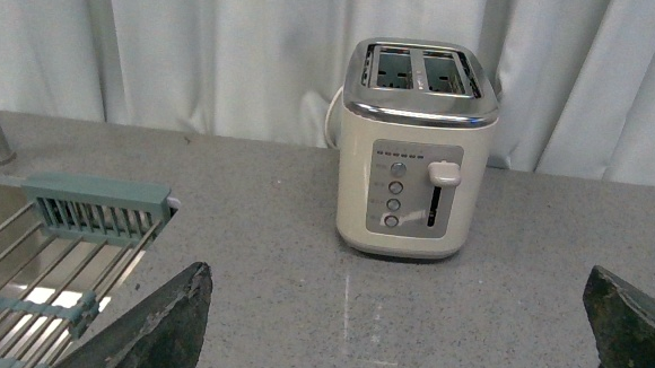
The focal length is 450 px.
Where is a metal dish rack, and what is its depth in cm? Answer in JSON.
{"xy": [83, 231], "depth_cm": 59.9}
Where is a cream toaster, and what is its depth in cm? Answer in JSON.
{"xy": [418, 116], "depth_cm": 39.9}
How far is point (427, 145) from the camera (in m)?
0.41
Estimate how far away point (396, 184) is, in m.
0.43
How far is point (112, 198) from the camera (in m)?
0.57
